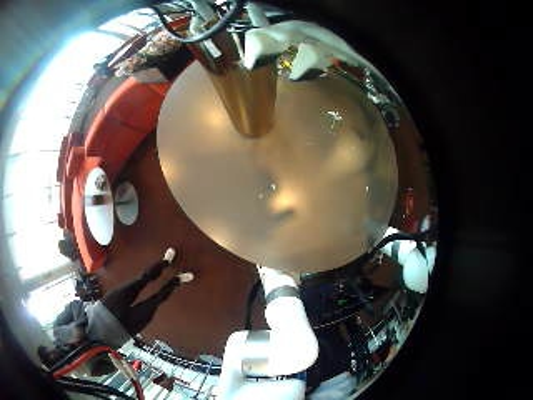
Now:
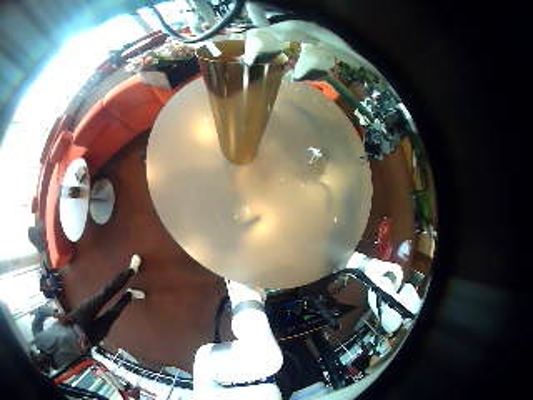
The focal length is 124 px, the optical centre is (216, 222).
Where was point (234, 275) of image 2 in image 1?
[267, 261]
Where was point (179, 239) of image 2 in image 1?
[204, 227]
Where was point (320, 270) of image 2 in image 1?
[357, 249]
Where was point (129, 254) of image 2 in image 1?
[160, 249]
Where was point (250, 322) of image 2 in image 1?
[285, 309]
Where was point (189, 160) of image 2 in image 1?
[202, 145]
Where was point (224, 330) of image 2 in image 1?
[256, 318]
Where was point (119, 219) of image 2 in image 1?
[145, 217]
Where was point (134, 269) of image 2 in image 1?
[168, 262]
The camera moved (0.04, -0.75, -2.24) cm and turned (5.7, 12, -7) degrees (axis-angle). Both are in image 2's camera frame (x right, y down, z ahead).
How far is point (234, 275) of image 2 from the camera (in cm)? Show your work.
Match in image 1: (267, 261)
Lens distortion: small
With the camera's turn undone = (267, 261) rotated by (-5.7, -12, 7) degrees = (234, 277)
Shift in y = 277 - 275 = 2 px, too small to triangulate
Depth by eye ≈ 35.1 cm
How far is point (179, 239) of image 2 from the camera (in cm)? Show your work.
Match in image 1: (204, 227)
Lens distortion: small
With the camera's turn undone = (204, 227) rotated by (-5.7, -12, 7) degrees = (175, 237)
Shift in x = 175 - 179 = -4 px, too small to triangulate
Depth by eye ≈ 36.1 cm
